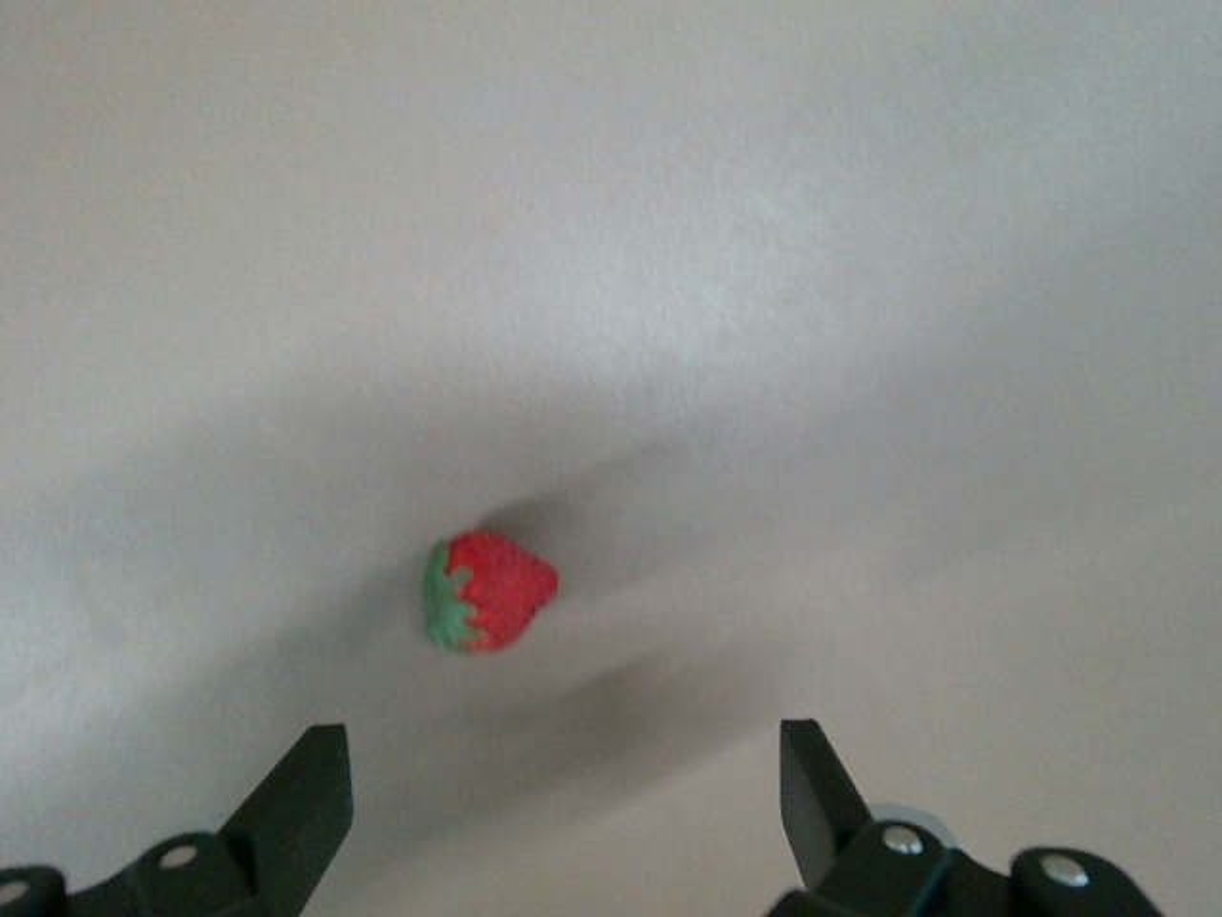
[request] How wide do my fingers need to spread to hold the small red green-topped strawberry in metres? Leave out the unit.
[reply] 0.031
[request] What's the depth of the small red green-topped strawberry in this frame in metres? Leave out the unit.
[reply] 0.189
